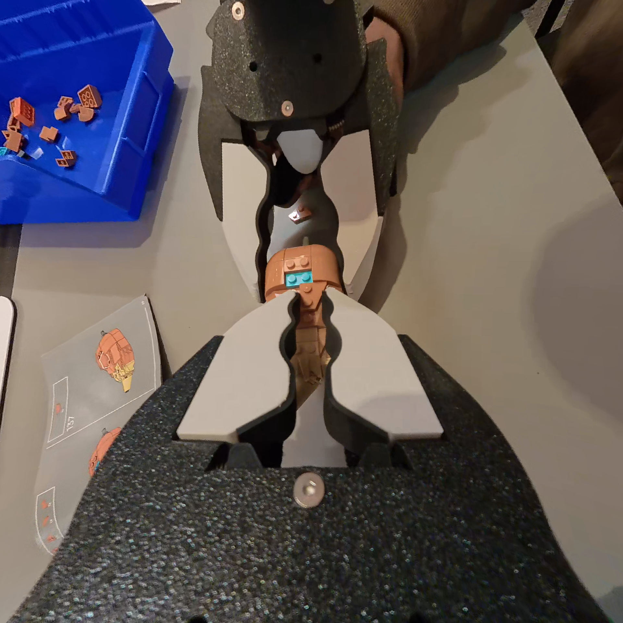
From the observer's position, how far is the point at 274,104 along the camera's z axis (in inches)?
4.91

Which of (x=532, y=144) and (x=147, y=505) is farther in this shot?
(x=532, y=144)

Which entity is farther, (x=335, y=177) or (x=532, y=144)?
(x=532, y=144)

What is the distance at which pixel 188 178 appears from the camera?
0.277 m

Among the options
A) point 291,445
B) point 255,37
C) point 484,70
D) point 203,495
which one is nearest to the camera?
point 203,495

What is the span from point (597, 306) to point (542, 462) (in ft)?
0.348

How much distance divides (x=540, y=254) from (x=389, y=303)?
10.8 cm

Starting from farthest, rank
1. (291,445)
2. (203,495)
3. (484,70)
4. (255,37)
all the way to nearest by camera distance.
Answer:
(484,70)
(291,445)
(255,37)
(203,495)

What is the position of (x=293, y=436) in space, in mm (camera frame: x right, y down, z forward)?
(-13, 93, 194)

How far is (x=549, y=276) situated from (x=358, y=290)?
0.451 ft

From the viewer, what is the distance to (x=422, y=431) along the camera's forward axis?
6.4 centimetres

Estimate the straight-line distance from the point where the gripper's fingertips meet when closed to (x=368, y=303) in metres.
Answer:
0.076

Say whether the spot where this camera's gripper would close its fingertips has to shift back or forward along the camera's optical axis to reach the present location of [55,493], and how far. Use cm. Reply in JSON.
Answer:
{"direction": "forward", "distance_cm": 5.6}

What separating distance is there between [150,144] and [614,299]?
42.1 centimetres

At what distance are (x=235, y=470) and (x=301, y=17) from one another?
17.0 cm

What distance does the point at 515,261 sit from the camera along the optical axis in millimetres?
187

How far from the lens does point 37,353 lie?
0.269 metres

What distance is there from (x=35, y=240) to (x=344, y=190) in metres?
0.386

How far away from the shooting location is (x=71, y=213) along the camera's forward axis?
0.887 ft

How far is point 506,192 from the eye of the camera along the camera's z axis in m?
0.199

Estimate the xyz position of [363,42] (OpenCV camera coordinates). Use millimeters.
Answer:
(22, -115, 112)

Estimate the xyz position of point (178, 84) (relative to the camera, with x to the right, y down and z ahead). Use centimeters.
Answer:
(-16.0, -27.4, 31.5)

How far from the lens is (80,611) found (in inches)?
1.46

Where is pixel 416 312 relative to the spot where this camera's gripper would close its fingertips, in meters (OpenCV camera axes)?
(0.079, 0.010, 0.050)

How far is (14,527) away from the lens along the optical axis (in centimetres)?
22.9

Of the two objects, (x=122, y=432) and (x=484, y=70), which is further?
(x=484, y=70)

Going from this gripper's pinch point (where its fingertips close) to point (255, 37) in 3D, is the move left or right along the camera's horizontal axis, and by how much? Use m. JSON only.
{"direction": "left", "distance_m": 0.024}
